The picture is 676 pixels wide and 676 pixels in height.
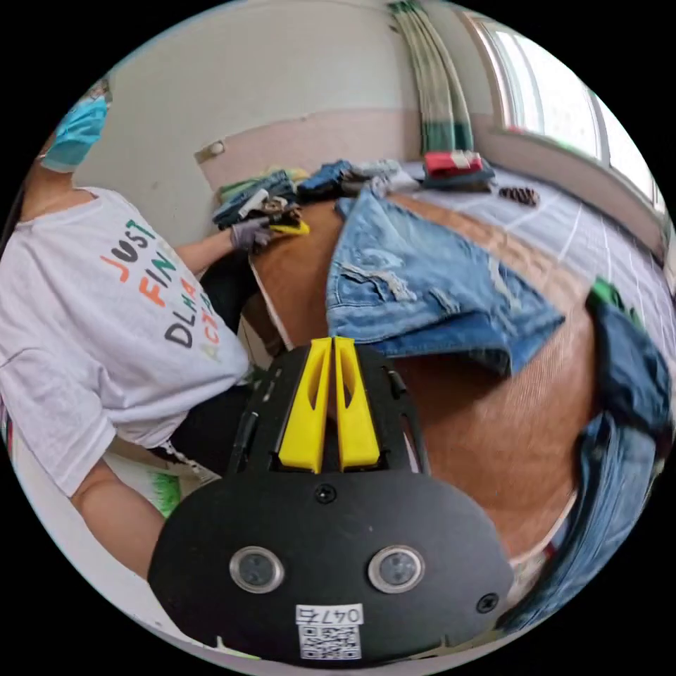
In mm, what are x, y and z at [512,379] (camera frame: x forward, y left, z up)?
(287, -324, -65)

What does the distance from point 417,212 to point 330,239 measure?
0.422 m

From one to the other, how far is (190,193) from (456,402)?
2127mm

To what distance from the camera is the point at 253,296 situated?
3.093ft

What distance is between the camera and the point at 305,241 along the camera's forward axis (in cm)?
75.8

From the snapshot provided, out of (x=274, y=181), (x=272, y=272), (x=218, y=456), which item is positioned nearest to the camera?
(x=218, y=456)

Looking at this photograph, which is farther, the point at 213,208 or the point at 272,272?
the point at 213,208

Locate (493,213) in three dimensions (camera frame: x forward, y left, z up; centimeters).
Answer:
(64.5, -71.8, 61.7)

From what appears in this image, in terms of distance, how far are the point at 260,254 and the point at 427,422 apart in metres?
0.915

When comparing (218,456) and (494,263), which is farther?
(494,263)

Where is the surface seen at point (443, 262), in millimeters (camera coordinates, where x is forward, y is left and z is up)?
(494, -291, 233)

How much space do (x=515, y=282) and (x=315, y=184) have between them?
1.277 metres

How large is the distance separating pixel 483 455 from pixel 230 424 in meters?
0.507

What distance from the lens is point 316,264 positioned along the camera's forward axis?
0.634 meters

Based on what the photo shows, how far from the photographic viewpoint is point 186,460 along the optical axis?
36.8 centimetres

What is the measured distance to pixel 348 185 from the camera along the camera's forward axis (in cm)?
101.5

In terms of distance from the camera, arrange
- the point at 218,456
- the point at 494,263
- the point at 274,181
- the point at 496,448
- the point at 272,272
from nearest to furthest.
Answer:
the point at 496,448, the point at 218,456, the point at 494,263, the point at 272,272, the point at 274,181

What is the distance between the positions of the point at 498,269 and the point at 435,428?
1.591ft

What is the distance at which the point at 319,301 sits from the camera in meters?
0.522

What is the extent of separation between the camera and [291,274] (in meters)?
0.636

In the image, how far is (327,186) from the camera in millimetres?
1041

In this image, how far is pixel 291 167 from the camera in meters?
1.341
